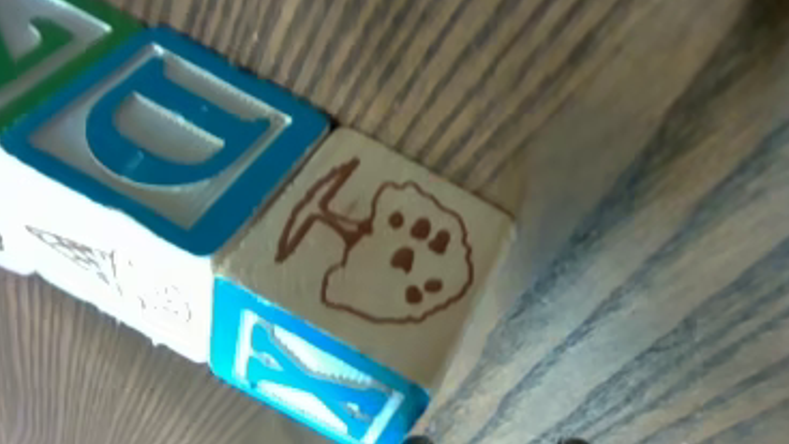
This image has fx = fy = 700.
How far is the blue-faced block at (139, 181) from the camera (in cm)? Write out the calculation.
True size ≈ 3.8 cm
Opposite edges: (79, 295), (209, 51)
Apparent size = √((209 - 79)² + (295 - 51)²) = 276 px
Distance = focal length × true size / apparent size = 700 × 3.8 / 276 = 9.6 cm
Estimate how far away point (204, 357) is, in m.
0.095
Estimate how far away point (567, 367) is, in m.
0.123
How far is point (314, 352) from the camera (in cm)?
8.4
